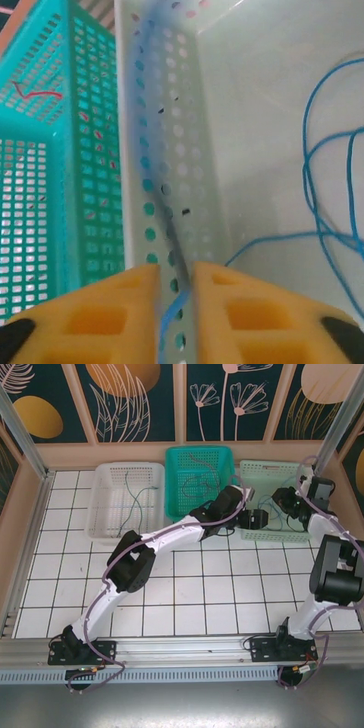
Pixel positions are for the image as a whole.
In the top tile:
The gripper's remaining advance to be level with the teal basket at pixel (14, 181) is 12.1 inches.
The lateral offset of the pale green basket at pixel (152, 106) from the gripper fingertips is 0.6 inches left.
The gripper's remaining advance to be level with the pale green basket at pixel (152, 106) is 6.7 inches.
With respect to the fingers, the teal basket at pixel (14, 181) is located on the left.
